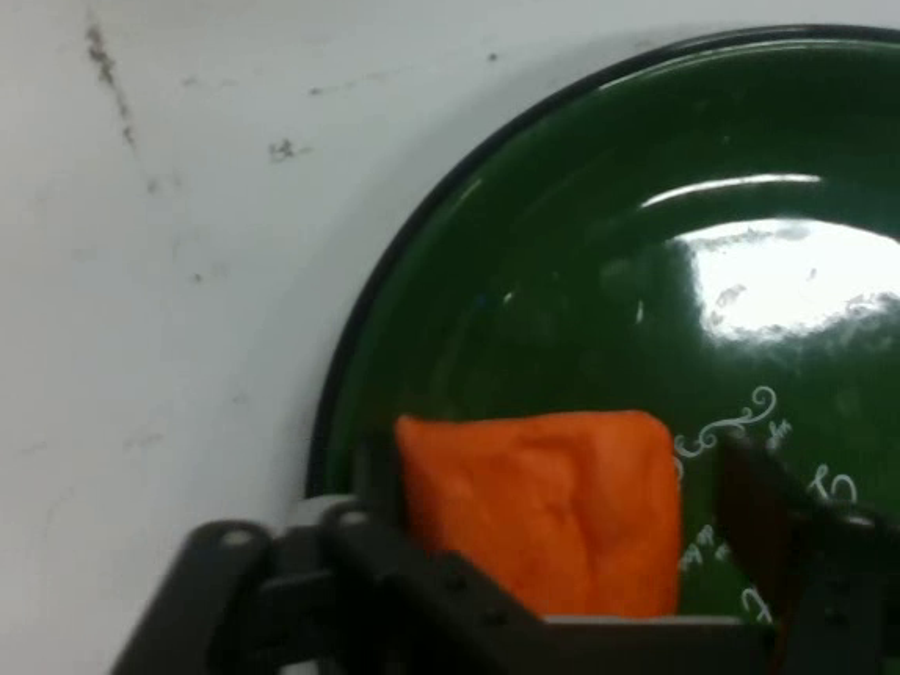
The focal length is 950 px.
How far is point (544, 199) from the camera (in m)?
0.229
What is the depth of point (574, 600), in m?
0.164
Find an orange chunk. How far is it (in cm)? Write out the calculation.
Location: (538, 509)
Edges: (410, 520), (681, 512)
Apparent span = √((681 − 410)² + (520 − 512)²) = 271 px
Real span ≈ 5.0 cm
Distance from the camera = focal length × real span / apparent span = 950 × 5.0 / 271 = 17.5 cm
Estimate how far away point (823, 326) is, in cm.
22.8
